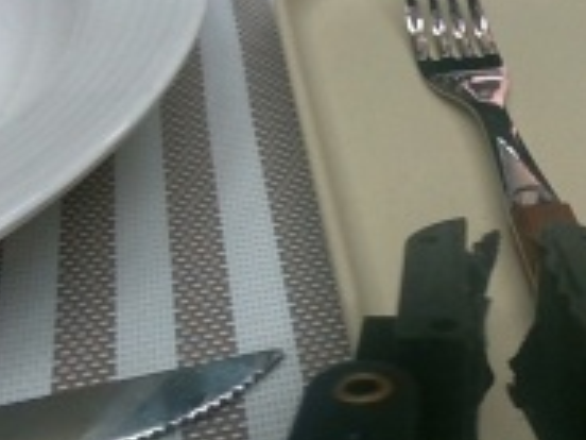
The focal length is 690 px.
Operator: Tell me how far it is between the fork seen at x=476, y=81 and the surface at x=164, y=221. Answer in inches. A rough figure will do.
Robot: 4 in
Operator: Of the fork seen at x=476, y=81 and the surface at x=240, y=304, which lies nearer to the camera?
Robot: That's the surface at x=240, y=304.
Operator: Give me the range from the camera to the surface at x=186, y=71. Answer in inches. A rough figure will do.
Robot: About 8 in.
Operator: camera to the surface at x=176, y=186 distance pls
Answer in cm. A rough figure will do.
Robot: I'd say 17 cm.
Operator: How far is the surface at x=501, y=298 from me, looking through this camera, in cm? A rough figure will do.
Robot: Its depth is about 14 cm.
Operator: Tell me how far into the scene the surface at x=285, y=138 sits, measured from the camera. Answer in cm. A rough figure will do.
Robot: About 18 cm.
